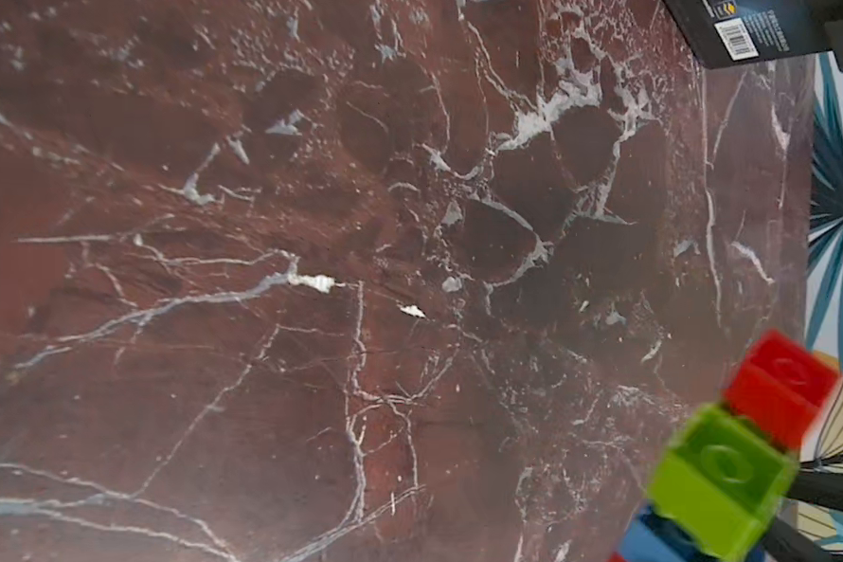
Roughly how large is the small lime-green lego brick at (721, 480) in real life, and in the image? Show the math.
Physical size: about 4.0 cm
Opposite edges: (686, 531), (755, 432)
Size in the image = sqrt((755 - 686)^2 + (531 - 432)^2) = 121 px
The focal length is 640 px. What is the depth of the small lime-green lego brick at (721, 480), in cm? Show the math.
Depth = focal length * physical size / size in the image = 640 * 4.0 / 121 = 21.2 cm
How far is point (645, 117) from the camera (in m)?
0.458
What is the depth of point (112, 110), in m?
0.196
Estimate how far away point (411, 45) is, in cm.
28.9
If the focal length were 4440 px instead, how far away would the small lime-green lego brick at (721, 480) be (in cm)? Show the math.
Depth = focal length * physical size / size in the image = 4440 * 4.0 / 121 = 146.8 cm
